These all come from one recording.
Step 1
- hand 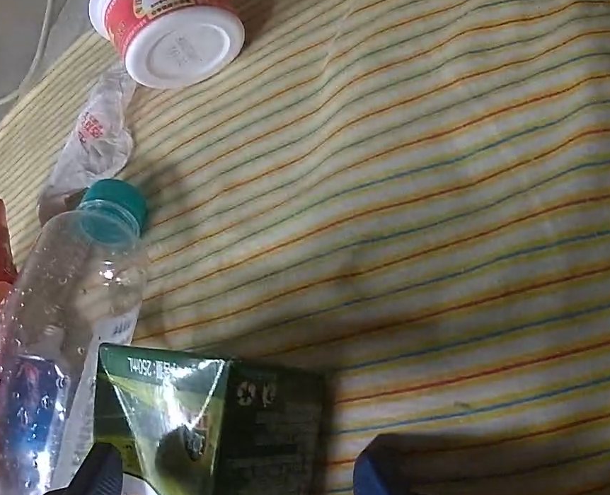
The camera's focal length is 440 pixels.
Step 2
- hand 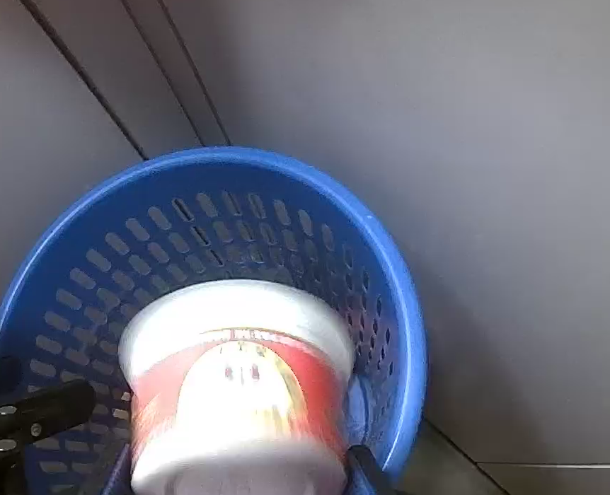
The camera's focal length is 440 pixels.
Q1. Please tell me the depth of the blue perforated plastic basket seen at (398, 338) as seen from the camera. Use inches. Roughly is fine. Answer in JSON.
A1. {"result_in": 7}

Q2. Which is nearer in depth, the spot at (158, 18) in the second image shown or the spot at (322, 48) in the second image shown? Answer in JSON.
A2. {"result": "spot at (322, 48) in the second image shown"}

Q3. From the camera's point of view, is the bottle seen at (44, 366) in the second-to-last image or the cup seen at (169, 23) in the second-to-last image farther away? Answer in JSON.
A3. {"result": "cup"}

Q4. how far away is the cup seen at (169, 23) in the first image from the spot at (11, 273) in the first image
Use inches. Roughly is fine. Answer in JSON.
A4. {"result_in": 5}

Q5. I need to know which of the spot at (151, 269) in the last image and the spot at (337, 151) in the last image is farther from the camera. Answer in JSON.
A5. {"result": "spot at (151, 269) in the last image"}

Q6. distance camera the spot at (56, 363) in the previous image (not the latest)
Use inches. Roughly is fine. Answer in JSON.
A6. {"result_in": 5}

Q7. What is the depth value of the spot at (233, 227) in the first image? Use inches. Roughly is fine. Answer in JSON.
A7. {"result_in": 7}

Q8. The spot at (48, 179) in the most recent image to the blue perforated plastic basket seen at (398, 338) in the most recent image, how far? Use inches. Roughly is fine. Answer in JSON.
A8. {"result_in": 10}

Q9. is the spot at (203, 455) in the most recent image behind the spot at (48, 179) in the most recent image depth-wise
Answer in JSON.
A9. {"result": false}

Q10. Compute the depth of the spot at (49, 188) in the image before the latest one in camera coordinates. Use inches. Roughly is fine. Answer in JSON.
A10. {"result_in": 9}

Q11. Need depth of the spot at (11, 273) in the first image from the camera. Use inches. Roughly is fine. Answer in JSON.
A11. {"result_in": 7}

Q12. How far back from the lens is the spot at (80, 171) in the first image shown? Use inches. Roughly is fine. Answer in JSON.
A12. {"result_in": 9}

